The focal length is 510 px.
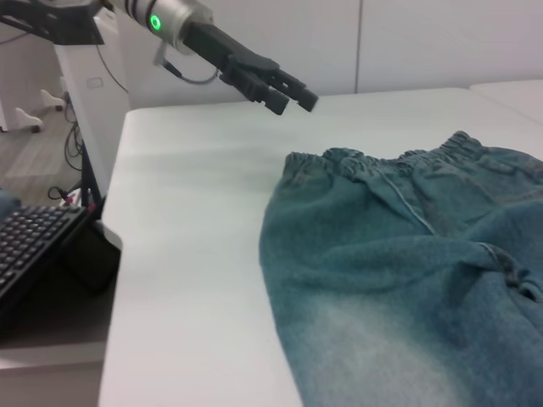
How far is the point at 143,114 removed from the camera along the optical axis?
0.854 meters

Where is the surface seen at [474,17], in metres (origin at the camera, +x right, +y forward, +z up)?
(0.344, 0.902, 0.326)

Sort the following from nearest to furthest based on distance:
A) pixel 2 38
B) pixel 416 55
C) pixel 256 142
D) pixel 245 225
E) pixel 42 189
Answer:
1. pixel 245 225
2. pixel 256 142
3. pixel 416 55
4. pixel 42 189
5. pixel 2 38

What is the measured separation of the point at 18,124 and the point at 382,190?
10.366ft

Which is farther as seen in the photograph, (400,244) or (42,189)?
(42,189)

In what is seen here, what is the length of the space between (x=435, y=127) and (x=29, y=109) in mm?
3154

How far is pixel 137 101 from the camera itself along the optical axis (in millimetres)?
912

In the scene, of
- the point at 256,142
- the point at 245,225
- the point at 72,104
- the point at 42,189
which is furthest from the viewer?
the point at 42,189

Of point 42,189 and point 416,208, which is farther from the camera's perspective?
point 42,189

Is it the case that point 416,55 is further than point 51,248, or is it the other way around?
point 416,55

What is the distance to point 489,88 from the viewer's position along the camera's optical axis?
0.932 meters

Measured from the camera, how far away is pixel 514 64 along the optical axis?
952mm

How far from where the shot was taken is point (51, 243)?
30.40 inches

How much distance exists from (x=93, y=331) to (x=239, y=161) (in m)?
0.297

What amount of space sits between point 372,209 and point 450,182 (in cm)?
8.8

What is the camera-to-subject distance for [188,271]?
0.433 meters

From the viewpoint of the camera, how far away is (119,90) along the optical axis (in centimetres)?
164.8

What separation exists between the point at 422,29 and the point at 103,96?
1.104 m

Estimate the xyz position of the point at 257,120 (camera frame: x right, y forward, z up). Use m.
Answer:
(-0.031, 0.814, 0.134)

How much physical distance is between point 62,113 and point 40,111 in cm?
13.7

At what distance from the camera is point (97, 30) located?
155.9 cm

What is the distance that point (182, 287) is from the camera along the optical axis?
1.353 ft

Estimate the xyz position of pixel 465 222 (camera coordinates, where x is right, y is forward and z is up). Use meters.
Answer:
(0.168, 0.462, -0.016)
